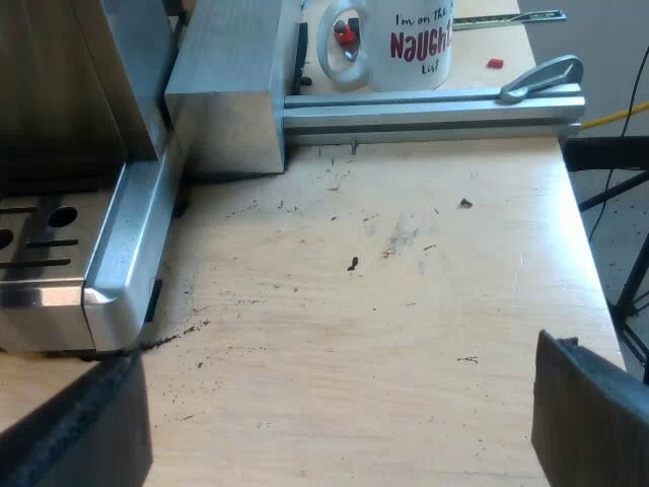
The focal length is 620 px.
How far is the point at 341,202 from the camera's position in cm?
47.8

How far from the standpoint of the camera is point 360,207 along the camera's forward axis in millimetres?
472

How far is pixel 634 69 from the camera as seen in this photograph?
1.335m

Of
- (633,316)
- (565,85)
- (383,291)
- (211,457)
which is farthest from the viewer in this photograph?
(633,316)

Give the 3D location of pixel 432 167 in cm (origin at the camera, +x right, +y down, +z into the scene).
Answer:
(7.9, -6.9, 49.6)

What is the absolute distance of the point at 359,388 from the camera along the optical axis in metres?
0.371

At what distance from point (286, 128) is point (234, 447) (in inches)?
10.53

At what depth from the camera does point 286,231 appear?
0.462 meters

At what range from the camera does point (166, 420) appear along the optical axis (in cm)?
36.7

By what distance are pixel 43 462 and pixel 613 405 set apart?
0.230ft

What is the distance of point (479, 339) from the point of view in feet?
1.268

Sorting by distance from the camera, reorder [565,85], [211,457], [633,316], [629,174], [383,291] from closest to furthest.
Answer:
[211,457] → [383,291] → [565,85] → [633,316] → [629,174]

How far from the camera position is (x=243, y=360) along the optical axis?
39.0 cm

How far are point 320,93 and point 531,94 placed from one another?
18.5 centimetres

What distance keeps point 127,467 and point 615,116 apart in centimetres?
107.9

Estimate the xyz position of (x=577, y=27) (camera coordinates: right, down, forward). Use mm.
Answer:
(494, -459, 1267)

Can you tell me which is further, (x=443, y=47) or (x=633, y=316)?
(x=633, y=316)

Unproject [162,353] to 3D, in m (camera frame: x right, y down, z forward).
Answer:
(-0.109, 0.064, 0.398)

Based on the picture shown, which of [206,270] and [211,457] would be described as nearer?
[211,457]

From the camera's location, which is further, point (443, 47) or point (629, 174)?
point (629, 174)

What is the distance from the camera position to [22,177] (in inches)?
17.21

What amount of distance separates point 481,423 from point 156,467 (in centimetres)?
18.3

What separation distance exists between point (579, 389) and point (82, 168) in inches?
16.27
